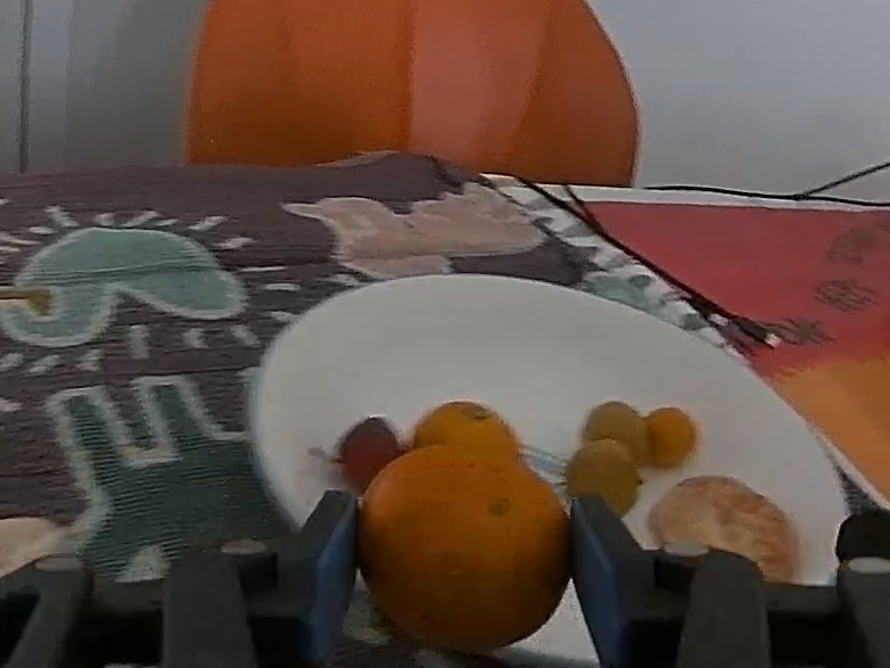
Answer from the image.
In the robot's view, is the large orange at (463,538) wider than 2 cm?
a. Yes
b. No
a. Yes
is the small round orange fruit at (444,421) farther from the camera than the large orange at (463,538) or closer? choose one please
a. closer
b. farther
b. farther
